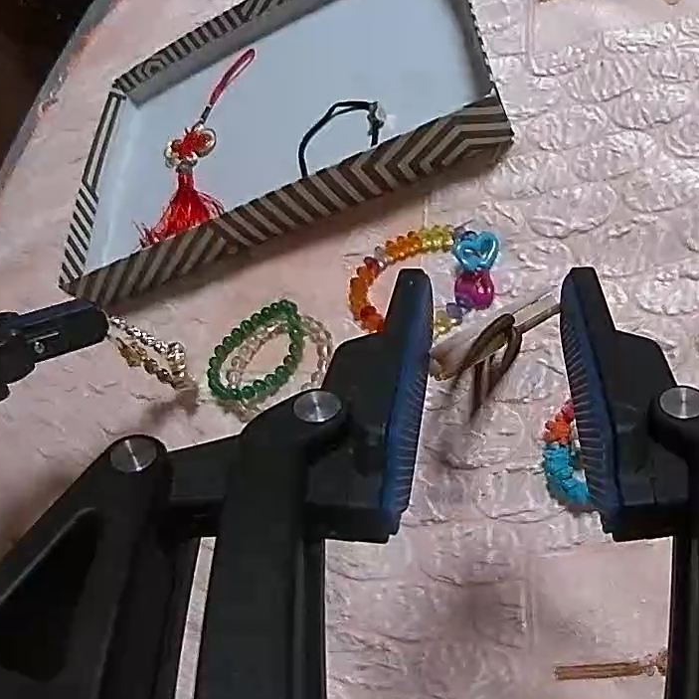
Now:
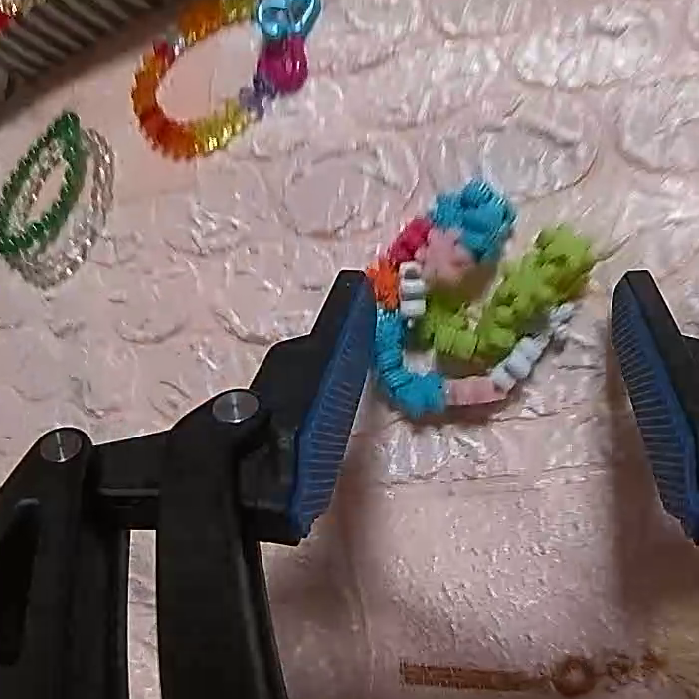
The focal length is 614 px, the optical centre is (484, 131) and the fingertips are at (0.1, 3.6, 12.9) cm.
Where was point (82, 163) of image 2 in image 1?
[301, 341]
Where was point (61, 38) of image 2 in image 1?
[255, 230]
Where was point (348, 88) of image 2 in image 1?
[525, 308]
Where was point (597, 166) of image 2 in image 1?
[685, 360]
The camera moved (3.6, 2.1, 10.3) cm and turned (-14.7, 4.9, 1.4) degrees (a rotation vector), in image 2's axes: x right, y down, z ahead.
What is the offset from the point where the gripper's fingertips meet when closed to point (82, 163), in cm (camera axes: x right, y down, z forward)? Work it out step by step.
Match in image 1: (301, 341)
Lens distortion: too large to triangulate
Depth: about 20.0 cm
Right of the camera: about -15.5 cm
Down from the camera: about 1.2 cm
Offset = (right, down, depth) - fingertips = (-15.5, 1.2, 20.0) - (0.1, 3.6, 12.9) = (-15.6, -2.4, 7.1) cm
Between the fingers? no
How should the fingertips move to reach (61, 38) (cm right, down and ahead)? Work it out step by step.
Match in image 1: (255, 230)
Lens distortion: too large to triangulate
Depth: about 21.6 cm
Right of the camera: about -18.2 cm
Down from the camera: about -4.0 cm
Offset = (right, down, depth) - fingertips = (-18.2, -4.0, 21.6) - (0.1, 3.6, 12.9) = (-18.3, -7.6, 8.7) cm
Between the fingers? no
